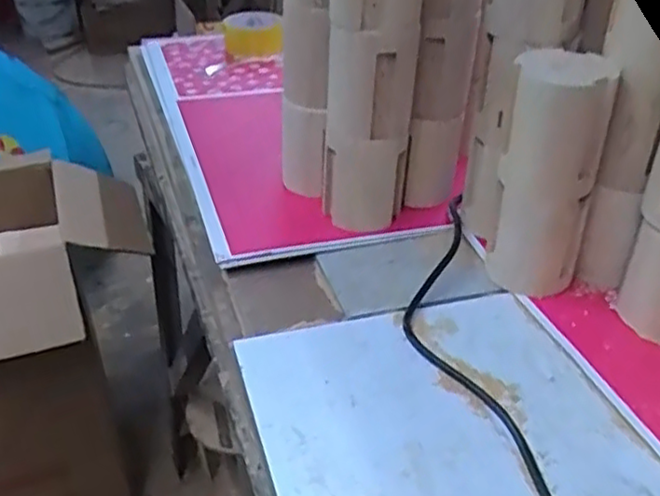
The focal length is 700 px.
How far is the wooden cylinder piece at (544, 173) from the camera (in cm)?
60.5
